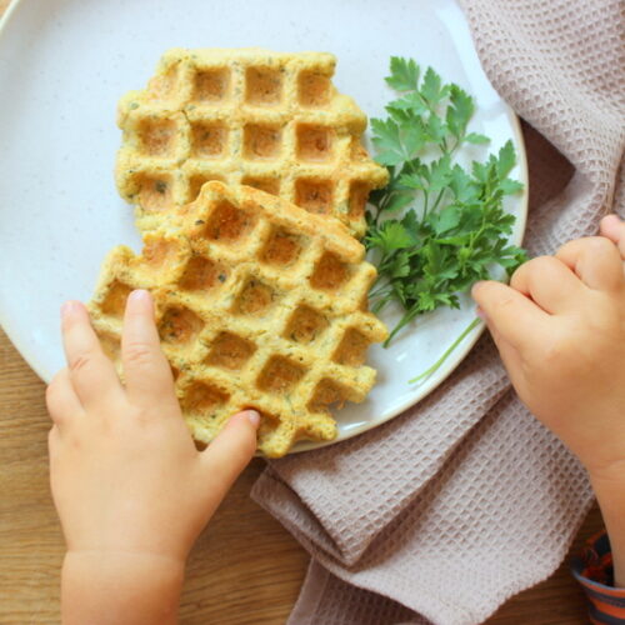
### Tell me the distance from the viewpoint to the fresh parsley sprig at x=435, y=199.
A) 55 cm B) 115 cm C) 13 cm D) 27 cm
A

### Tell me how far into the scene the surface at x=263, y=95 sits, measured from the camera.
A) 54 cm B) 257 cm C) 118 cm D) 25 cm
A

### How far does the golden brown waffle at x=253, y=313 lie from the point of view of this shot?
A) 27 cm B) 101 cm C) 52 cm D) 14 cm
C

